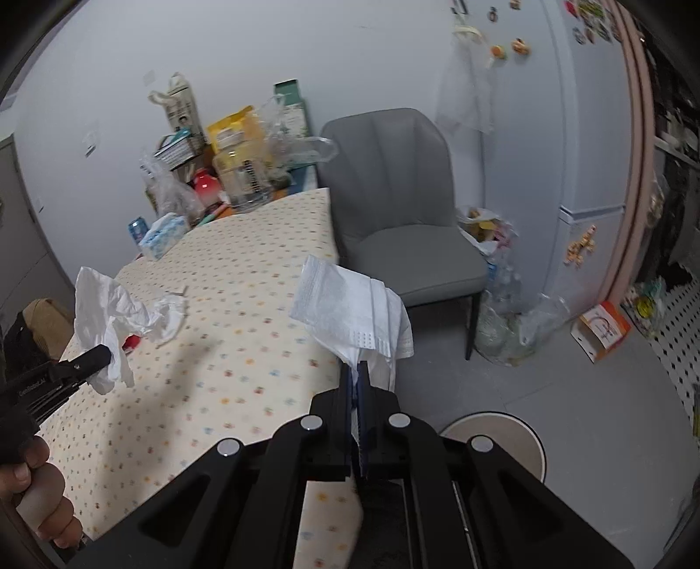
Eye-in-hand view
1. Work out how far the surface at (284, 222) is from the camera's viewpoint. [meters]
It's roughly 0.505 m from the lens.
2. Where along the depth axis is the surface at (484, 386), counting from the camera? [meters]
0.894 m, roughly.
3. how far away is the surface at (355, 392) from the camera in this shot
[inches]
4.1 in or so.
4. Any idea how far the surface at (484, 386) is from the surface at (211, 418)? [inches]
Estimated: 37.9 in.
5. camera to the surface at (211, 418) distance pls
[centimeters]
It's 20.6 cm away.
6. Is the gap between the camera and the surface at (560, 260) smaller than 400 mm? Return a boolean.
false
